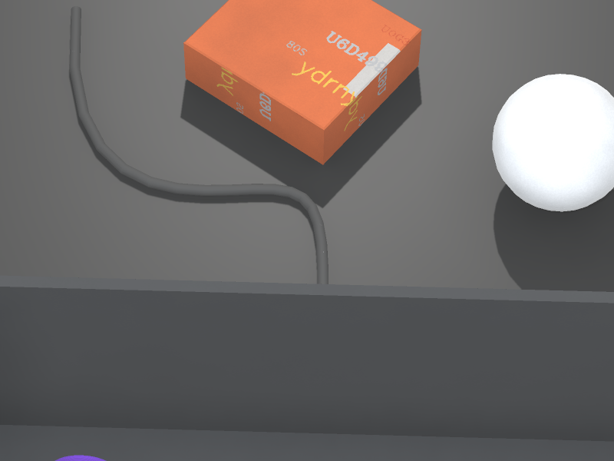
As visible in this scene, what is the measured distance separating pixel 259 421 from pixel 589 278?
18.1cm

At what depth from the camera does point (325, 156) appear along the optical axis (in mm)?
1044

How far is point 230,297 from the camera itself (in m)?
0.866

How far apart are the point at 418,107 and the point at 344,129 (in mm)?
46

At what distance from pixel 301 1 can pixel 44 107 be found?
0.467ft

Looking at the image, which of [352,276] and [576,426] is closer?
[576,426]

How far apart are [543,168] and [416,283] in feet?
0.274

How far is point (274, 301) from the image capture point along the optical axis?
0.867 meters

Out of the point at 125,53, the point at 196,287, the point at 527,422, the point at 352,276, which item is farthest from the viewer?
the point at 125,53

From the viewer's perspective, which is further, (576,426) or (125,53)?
(125,53)

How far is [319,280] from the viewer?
3.294ft

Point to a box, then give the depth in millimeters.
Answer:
(303, 65), 1046 millimeters

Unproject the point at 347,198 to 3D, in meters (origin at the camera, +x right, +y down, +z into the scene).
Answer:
(0.020, -0.016, 1.037)

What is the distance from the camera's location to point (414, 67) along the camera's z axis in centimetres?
108.2

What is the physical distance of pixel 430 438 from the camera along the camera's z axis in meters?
0.958

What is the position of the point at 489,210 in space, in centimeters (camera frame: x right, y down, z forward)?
(9.0, -1.0, 103.4)

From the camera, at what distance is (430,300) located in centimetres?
86.4

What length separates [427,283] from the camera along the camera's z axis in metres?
1.009
